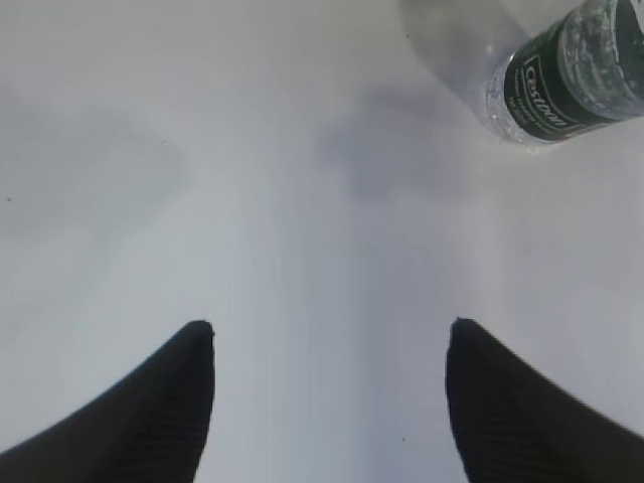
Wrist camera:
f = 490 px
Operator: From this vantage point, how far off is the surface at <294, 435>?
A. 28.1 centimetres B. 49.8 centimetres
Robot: A. 28.1 centimetres
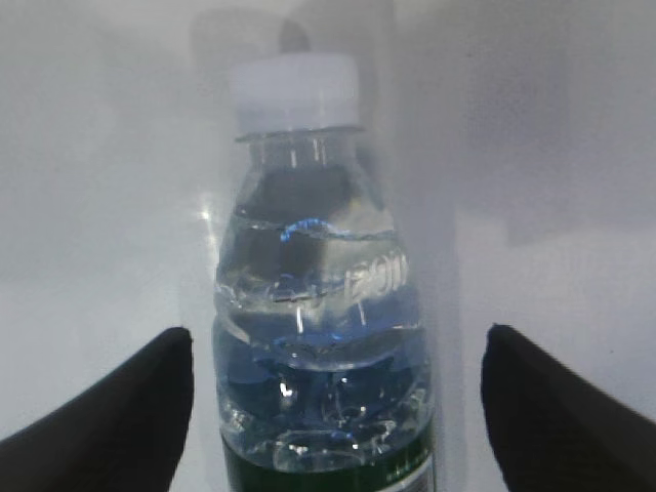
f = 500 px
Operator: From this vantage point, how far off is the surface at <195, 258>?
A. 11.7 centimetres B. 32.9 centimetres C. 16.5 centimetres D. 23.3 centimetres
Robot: C. 16.5 centimetres
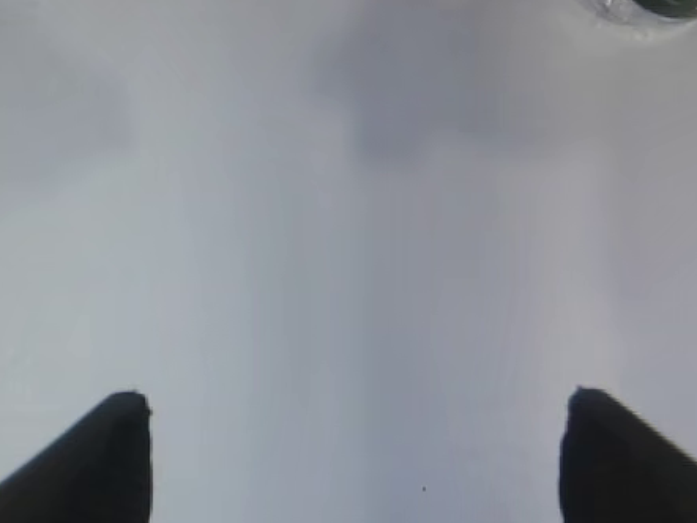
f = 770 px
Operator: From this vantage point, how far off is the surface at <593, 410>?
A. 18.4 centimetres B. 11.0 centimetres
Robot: B. 11.0 centimetres
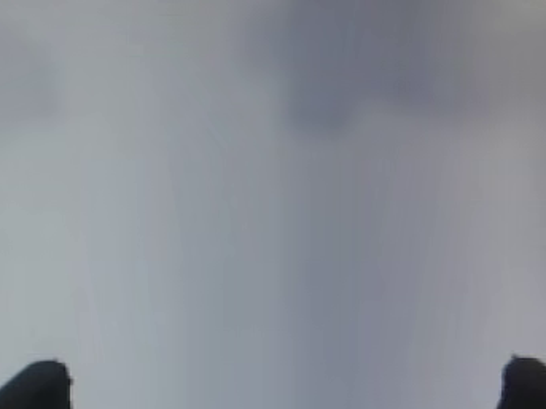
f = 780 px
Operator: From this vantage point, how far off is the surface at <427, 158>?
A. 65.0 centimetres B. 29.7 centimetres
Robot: B. 29.7 centimetres
